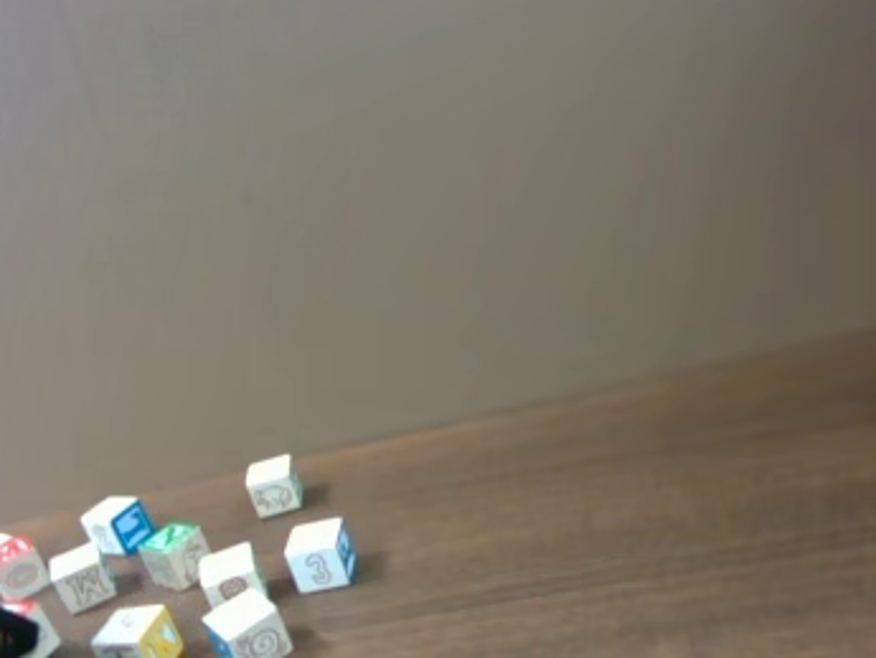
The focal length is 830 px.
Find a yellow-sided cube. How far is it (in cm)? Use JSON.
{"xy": [140, 641], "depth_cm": 41.8}
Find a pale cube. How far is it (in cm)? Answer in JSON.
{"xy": [242, 621], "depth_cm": 40.7}
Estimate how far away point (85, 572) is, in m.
0.51
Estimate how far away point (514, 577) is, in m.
0.43
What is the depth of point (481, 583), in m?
0.43
